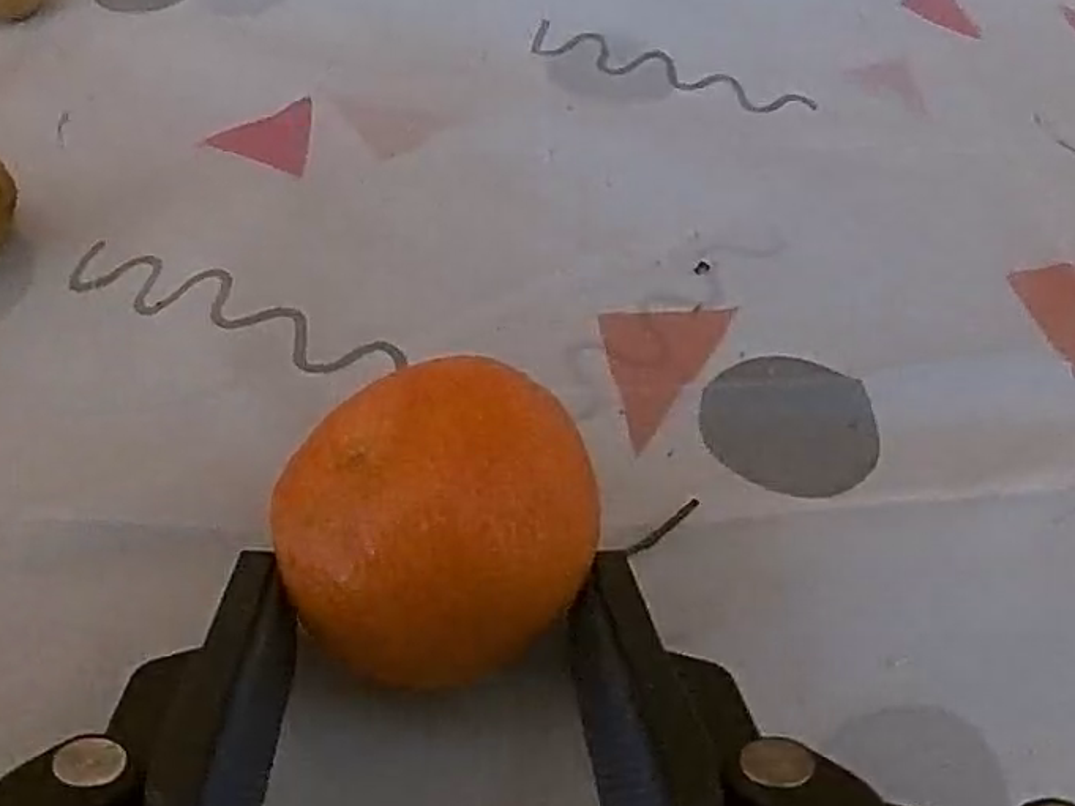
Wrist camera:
[INFO] width of the orange fruit at (436, 516) (centimeters): 3.8
[INFO] the orange fruit at (436, 516) distance from viewpoint (centimeters): 10.2
